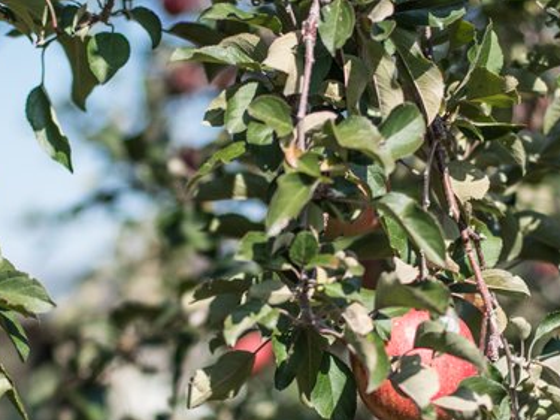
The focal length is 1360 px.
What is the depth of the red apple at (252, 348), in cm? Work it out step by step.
Opposite edges: (244, 334), (267, 365)
True span ≈ 7.2 cm
Span in the image = sqrt((267 - 244)^2 + (365 - 334)^2) = 39 px
Distance from the camera = focal length * true span / span in the image = 1360 * 7.2 / 39 = 251.1 cm
